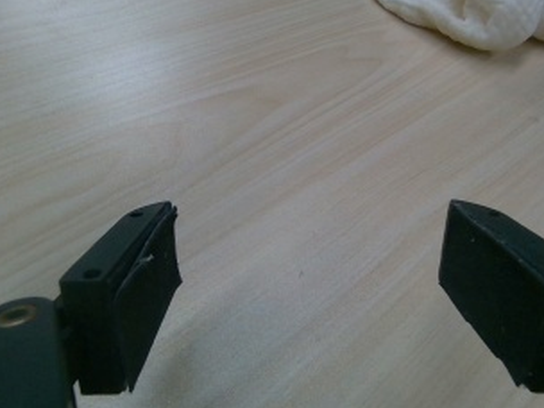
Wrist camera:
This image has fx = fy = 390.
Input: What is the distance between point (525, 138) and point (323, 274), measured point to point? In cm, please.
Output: Around 14.7 cm.
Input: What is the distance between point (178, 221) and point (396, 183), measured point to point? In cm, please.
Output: Around 9.9 cm.
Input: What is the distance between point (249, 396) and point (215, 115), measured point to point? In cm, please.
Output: Around 12.8 cm.
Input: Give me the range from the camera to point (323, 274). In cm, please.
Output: Around 14.8 cm.
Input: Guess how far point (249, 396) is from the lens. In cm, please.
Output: Around 12.1 cm.
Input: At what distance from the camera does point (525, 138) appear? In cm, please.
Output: Around 20.9 cm.
